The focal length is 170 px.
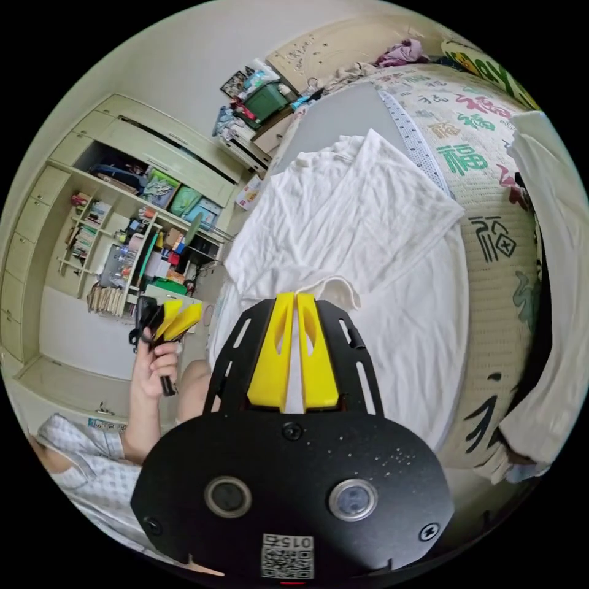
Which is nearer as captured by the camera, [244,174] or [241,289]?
[241,289]

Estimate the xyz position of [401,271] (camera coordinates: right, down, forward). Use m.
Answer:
(0.152, -0.039, 0.220)

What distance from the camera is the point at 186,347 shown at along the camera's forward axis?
2136mm

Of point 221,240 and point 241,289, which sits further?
point 221,240

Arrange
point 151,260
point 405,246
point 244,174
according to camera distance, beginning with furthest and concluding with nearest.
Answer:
1. point 244,174
2. point 151,260
3. point 405,246

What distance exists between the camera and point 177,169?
156.6 cm

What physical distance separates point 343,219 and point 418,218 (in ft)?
0.464

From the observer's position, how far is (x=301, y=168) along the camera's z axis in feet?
1.547

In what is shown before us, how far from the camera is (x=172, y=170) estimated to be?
1526 mm

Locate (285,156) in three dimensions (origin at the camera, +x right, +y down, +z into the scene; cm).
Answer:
(-5.1, -66.3, 64.9)

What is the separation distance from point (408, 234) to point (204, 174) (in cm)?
278.2

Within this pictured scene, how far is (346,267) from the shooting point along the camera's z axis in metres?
0.283

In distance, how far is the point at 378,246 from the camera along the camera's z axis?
253mm

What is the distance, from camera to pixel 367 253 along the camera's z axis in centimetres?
26.4

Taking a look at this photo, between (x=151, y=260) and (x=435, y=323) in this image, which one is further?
(x=151, y=260)

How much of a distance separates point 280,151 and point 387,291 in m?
0.973

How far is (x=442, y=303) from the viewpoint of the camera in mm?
176

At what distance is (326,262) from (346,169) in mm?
265

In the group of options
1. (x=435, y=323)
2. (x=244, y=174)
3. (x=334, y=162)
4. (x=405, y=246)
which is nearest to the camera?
(x=435, y=323)

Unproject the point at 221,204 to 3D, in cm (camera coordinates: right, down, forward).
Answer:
(-111.4, -138.5, 219.4)

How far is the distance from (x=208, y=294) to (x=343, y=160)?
2149 mm

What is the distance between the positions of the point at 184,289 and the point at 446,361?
8.675 ft

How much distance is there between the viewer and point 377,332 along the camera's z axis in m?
0.224
